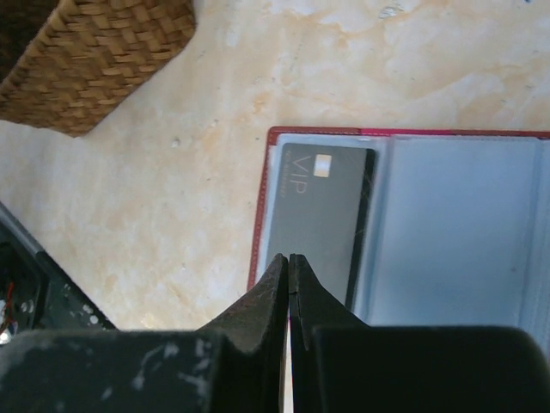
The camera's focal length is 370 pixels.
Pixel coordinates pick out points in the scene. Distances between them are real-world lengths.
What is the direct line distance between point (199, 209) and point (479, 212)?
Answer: Approx. 17.7 centimeters
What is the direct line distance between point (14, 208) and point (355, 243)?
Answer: Approx. 48.5 centimeters
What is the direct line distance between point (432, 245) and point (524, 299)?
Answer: Approx. 3.7 centimeters
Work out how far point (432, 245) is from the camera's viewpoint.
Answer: Approx. 14.8 centimeters
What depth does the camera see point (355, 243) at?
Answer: Approx. 17.2 centimeters
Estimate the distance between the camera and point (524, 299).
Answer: Approx. 12.5 centimeters
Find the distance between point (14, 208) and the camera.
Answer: Approx. 48.9 centimeters
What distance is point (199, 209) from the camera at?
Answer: Approx. 25.8 centimeters
